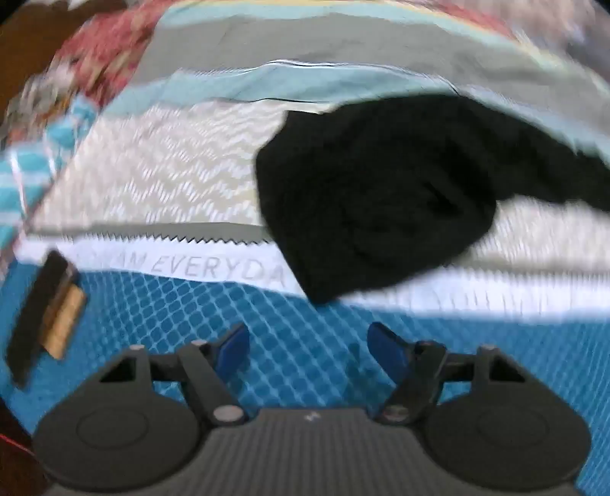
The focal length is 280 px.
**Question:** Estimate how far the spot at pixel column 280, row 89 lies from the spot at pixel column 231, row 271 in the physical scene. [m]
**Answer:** about 0.332 metres

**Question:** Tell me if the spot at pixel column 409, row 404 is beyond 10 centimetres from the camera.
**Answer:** no

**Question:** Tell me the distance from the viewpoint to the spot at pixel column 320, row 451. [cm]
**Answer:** about 4.8 centimetres

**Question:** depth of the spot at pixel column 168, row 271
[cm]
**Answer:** about 21.4 centimetres

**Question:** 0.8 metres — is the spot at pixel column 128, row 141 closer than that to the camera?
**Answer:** yes

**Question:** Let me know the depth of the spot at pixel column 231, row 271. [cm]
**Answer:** about 21.7 centimetres

